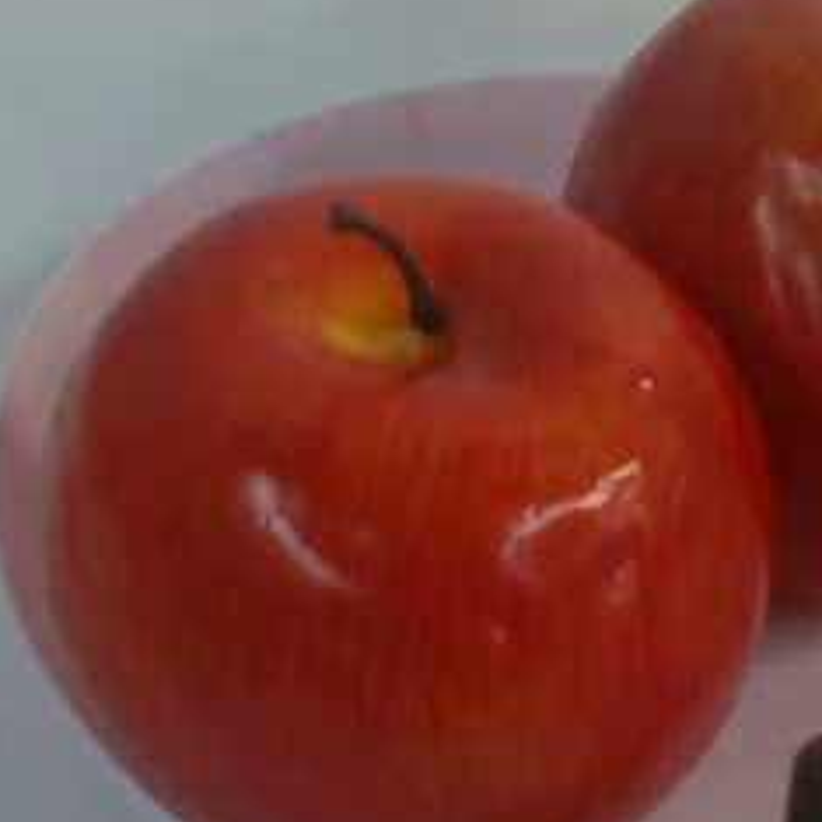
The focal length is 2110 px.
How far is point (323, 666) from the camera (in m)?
0.20
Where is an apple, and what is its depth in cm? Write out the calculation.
Location: (414, 505)
Opposite edges: (47, 542), (771, 542)
Size in pixels = 771 − 47 = 724 px
Physical size ≈ 7.6 cm
Depth = focal length × physical size / size in pixels = 2110 × 7.6 / 724 = 22.1 cm
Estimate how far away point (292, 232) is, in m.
0.22
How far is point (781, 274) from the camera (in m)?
0.23
